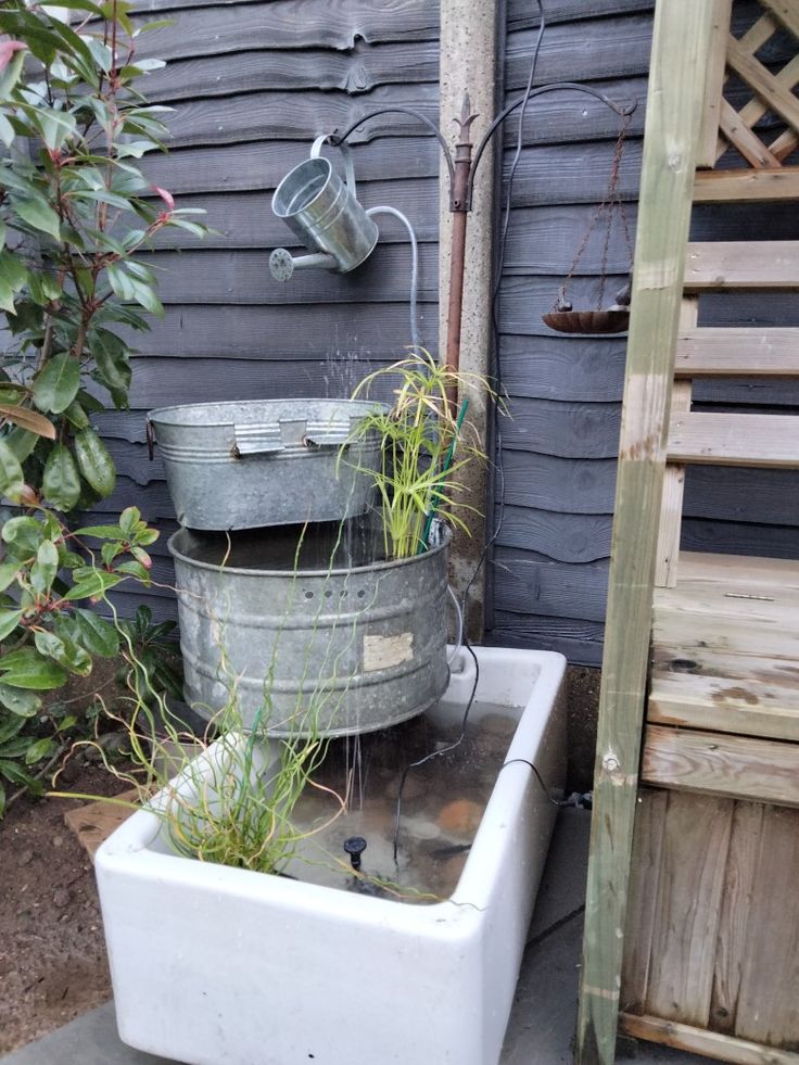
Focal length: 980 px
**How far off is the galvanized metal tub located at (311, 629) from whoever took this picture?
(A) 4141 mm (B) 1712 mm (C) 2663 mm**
(B) 1712 mm

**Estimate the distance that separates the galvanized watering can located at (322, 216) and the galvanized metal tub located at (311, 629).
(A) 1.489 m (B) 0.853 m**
(B) 0.853 m

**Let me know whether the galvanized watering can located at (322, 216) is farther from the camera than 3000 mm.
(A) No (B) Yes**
(A) No

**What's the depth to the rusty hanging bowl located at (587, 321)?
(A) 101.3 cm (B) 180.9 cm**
(B) 180.9 cm

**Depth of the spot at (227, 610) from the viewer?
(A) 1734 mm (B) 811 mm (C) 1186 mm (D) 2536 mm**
(A) 1734 mm

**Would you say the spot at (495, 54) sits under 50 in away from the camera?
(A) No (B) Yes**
(A) No

